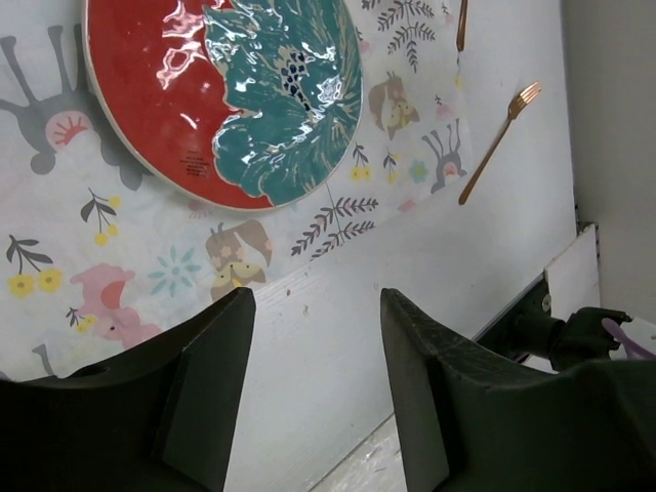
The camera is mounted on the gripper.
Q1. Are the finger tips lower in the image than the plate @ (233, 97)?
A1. yes

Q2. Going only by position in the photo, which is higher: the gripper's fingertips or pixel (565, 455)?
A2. the gripper's fingertips

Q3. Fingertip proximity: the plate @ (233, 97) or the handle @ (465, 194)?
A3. the plate

